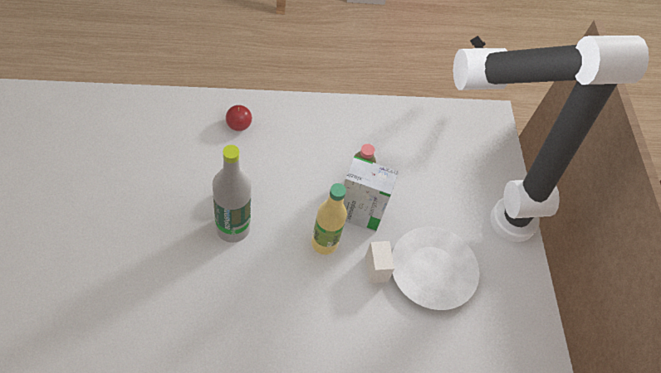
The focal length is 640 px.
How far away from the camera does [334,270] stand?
4.528 feet

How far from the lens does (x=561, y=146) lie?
1.23 meters

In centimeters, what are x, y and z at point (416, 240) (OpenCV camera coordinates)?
(19.3, 12.2, 142.9)

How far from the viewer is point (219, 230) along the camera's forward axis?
135.5 cm

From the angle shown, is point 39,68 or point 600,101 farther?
point 39,68

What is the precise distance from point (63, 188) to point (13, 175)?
116mm

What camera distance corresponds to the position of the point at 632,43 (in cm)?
106.6

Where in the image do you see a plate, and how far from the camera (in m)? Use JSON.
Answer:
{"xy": [435, 268], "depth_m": 1.408}

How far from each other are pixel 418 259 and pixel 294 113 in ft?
1.57

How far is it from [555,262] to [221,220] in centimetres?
86.0

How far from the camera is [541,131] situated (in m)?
1.72

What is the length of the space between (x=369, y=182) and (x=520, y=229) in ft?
1.29

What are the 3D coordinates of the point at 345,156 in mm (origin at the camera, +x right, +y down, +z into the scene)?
(37, -73, 1538)

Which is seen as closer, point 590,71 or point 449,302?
point 590,71

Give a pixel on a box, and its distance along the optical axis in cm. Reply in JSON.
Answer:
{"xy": [379, 262], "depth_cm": 132.3}

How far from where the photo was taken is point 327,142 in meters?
1.55

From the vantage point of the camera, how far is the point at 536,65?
3.812ft

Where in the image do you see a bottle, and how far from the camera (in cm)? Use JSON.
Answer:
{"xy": [330, 221], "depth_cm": 127.2}

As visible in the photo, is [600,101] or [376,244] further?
[376,244]

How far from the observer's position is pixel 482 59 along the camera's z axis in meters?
1.24
